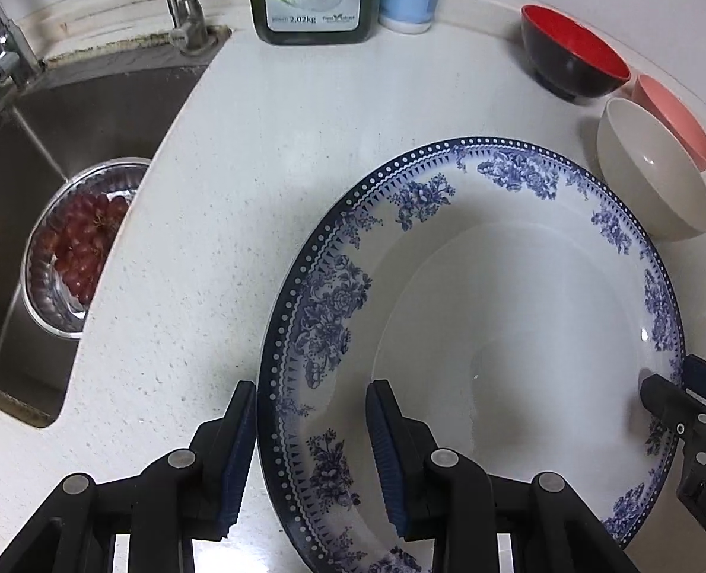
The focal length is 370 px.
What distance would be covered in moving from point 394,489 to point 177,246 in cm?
16.4

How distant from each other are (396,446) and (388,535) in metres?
0.049

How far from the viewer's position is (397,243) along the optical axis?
0.144 m

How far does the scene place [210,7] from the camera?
30.0 centimetres

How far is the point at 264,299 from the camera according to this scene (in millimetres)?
173

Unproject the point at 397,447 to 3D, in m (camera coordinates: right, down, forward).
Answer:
(0.011, 0.039, 0.082)

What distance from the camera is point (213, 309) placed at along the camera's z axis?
0.552 feet

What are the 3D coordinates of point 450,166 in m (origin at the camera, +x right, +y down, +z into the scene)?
(0.043, -0.052, 0.148)

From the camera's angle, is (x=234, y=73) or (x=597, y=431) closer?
(x=597, y=431)

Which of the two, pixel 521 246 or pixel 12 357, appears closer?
pixel 521 246

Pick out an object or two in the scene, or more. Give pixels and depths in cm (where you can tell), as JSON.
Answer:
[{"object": "pink bowl", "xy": [673, 115]}, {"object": "white counter", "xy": [210, 192], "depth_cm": 19.6}, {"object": "cream bowl", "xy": [655, 174]}, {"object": "large white plate", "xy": [495, 310], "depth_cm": 15.0}]

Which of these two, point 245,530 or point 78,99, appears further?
point 78,99

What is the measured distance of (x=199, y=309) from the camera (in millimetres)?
167

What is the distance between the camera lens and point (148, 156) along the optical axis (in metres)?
0.385

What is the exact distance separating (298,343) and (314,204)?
102mm

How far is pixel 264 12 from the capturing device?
23.1 cm

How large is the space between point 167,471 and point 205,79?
11.21 inches

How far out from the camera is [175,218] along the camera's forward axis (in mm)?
187
